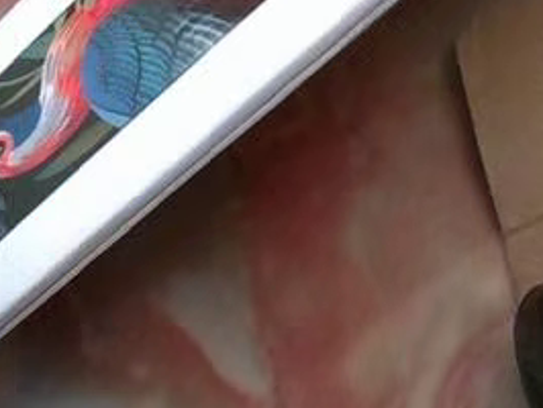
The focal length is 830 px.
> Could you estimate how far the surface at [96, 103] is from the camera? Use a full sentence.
From the look of it, the surface at [96, 103] is 13.1 centimeters from the camera.
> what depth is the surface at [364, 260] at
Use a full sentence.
The image puts the surface at [364, 260] at a depth of 12.9 centimeters.
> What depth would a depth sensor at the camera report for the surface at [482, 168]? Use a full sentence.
Measured from the camera, the surface at [482, 168] is 12.4 centimeters away.
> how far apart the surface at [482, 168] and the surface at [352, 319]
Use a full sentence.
Between the surface at [482, 168] and the surface at [352, 319], the distance is 2.9 centimeters.
